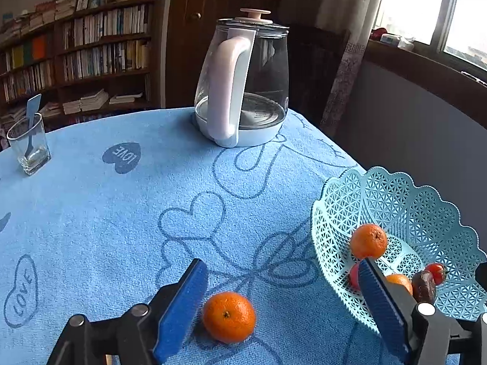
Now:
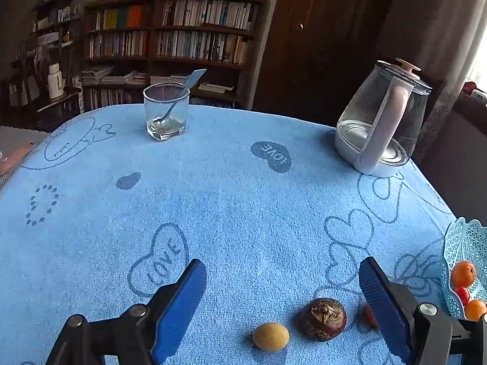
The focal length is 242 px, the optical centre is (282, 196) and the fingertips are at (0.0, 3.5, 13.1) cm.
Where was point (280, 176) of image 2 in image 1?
[122, 177]
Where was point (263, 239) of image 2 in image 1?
[94, 252]
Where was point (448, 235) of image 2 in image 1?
[333, 196]
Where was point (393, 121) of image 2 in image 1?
[223, 76]
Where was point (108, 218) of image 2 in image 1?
out of view
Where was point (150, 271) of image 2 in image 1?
[15, 304]
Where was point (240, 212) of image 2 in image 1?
[75, 229]
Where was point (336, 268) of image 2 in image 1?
[169, 271]
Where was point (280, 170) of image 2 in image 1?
[125, 171]
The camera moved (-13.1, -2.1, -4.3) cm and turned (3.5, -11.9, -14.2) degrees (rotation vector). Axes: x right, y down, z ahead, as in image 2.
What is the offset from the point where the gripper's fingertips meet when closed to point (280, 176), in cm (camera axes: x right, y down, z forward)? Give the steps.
In image 1: (122, 177)
Lens distortion: too large to triangulate
Depth by eye ≈ 33.6 cm
Right of the camera = (x - centre x) · depth / focal length = (280 - 282) · 33.6 / 242 = -0.3 cm
Down from the camera = (y - centre y) · depth / focal length = (176 - 196) · 33.6 / 242 = -2.8 cm
From the fingertips = (right, down, depth) - fingertips = (-0.3, -2.8, 33.6) - (0.0, 3.5, 13.1) = (-0.3, -6.3, 20.5) cm
Between the fingers? no
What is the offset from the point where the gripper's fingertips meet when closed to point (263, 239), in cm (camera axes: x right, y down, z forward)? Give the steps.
In image 1: (94, 252)
Lens distortion: too large to triangulate
Depth by eye ≈ 25.0 cm
Right of the camera = (x - centre x) · depth / focal length = (263 - 282) · 25.0 / 242 = -2.0 cm
Down from the camera = (y - centre y) · depth / focal length = (239 - 196) · 25.0 / 242 = 4.4 cm
From the fingertips = (right, down, depth) - fingertips = (-2.0, 4.4, 25.0) - (0.0, 3.5, 13.1) = (-2.0, 0.9, 11.9) cm
Between the fingers? no
